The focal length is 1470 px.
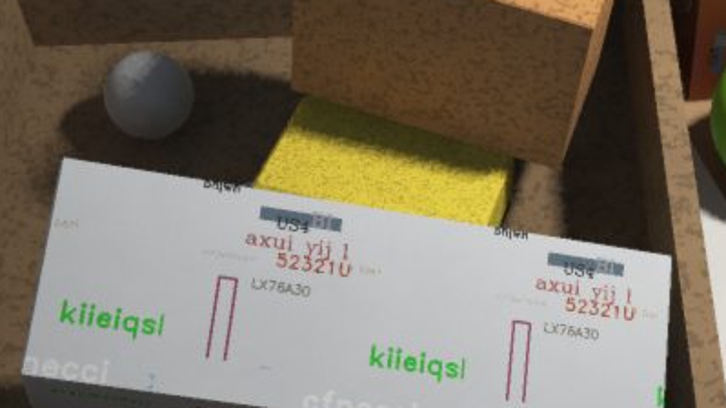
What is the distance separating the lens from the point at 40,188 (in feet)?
2.133

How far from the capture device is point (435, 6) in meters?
0.528

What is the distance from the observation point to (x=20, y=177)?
65.5cm

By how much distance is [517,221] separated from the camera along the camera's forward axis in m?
0.613

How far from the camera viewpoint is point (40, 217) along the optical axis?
2.097 ft

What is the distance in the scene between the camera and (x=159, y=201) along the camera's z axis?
0.463 m

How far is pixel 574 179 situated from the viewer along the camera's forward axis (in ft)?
2.049

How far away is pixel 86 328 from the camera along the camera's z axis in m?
0.448
